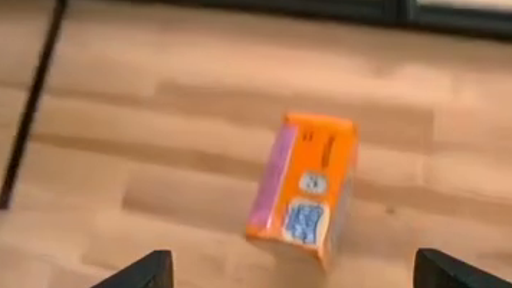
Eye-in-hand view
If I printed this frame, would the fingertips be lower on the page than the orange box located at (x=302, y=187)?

Yes.

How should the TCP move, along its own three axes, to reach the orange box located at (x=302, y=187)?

Right by 13 millimetres, then down by 27 millimetres, then forward by 126 millimetres.

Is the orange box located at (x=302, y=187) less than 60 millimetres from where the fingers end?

No.

